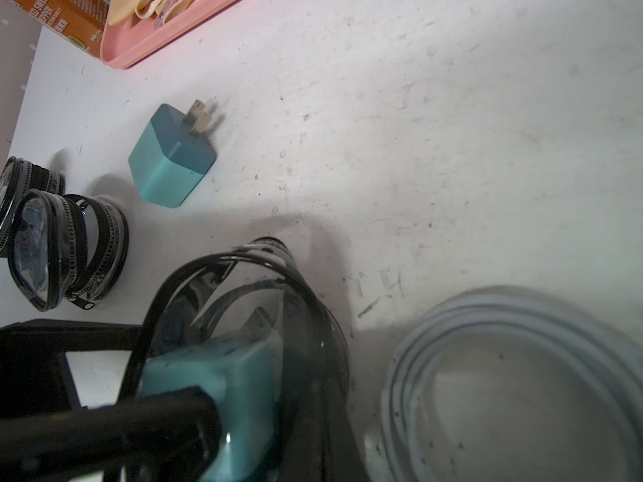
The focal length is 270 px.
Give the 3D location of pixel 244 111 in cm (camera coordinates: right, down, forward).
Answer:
(-4.7, -7.4, 16.6)

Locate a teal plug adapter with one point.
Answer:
(239, 376)

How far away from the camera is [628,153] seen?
79 millimetres

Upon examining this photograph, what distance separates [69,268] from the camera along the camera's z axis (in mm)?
175

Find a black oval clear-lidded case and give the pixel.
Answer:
[271, 292]

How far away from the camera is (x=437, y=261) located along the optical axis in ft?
0.327

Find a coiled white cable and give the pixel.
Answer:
(522,376)

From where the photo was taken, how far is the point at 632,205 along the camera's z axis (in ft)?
0.253

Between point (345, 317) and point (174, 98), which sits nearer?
point (345, 317)

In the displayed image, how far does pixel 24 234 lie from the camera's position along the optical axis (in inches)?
8.24

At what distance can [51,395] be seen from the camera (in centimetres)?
11.5

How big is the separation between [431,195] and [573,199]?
0.042m

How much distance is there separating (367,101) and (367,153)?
2.4cm

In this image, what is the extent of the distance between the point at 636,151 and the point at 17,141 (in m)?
0.668

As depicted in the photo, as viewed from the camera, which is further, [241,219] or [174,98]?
[174,98]

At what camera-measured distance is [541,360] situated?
0.081 meters

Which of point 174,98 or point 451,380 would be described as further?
point 174,98

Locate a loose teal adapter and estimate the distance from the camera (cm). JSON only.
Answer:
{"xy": [171, 157], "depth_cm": 15.2}

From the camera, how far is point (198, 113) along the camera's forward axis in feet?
0.552

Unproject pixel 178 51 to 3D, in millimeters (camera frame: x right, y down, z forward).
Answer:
(-117, -145, 220)

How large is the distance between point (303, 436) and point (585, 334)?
0.271ft
